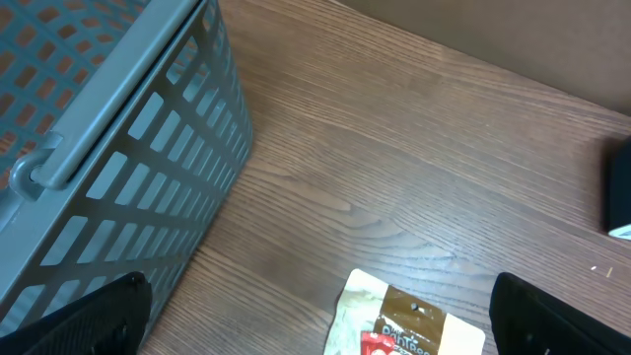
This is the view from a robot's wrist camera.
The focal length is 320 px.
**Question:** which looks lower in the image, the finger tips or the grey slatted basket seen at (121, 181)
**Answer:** the finger tips

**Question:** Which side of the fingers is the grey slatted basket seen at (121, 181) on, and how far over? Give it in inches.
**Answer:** 4.2 inches left

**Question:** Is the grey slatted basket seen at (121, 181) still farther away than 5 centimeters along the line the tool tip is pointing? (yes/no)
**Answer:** yes

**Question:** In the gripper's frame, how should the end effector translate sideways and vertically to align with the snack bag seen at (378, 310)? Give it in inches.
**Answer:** 2.7 inches right and 8.3 inches down

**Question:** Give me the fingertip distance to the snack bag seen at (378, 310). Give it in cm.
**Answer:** about 28.6 centimeters

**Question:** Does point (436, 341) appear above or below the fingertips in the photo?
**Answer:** below

